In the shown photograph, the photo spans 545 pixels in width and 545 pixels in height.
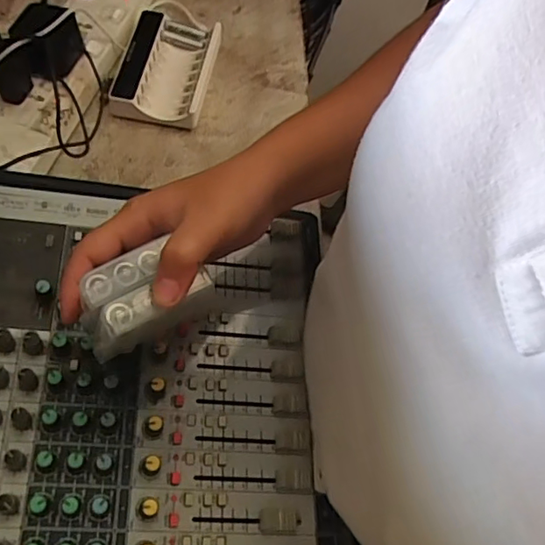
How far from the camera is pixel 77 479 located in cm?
30.8

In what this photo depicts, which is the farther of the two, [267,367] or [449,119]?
[267,367]

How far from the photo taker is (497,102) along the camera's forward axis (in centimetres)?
17.9

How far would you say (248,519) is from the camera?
0.33m

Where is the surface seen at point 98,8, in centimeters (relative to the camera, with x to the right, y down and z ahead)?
(-17.5, -26.1, 53.7)

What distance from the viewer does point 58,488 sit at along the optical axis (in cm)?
30.2

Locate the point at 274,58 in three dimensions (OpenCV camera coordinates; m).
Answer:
(-0.001, -0.221, 0.579)

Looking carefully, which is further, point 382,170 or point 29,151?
point 29,151

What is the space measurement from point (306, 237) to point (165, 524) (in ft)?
0.76

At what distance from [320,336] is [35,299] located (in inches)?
7.64

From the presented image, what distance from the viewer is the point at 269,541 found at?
1.055 feet

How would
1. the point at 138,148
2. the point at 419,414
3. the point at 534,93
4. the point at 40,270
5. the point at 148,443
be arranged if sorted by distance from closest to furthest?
the point at 534,93 → the point at 419,414 → the point at 148,443 → the point at 40,270 → the point at 138,148

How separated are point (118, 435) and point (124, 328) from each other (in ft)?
0.36

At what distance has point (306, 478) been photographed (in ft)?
1.12

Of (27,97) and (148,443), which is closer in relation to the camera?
(148,443)

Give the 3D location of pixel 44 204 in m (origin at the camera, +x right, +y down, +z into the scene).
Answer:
(-0.169, -0.050, 0.384)

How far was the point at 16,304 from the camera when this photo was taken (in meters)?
0.35

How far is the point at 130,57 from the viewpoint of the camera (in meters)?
0.52

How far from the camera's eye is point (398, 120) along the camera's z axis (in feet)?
0.69

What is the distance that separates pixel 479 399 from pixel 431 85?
0.11 m

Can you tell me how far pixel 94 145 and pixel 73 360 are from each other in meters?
0.24

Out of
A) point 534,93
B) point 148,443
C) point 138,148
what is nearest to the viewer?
point 534,93

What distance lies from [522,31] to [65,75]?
429 mm
